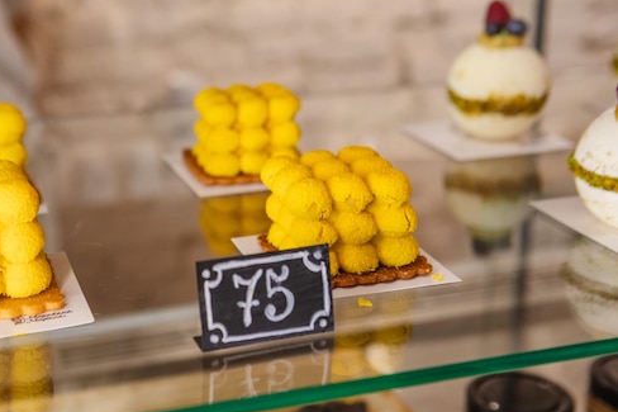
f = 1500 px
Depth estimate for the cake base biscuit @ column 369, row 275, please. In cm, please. approximately 72.1 cm
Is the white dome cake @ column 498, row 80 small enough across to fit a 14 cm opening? yep
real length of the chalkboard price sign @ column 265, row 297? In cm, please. approximately 5.9 cm
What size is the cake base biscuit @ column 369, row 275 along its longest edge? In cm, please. approximately 8.4 cm
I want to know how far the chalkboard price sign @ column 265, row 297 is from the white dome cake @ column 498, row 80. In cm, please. approximately 30.9 cm
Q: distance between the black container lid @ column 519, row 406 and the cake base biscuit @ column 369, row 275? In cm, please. approximately 23.2 cm
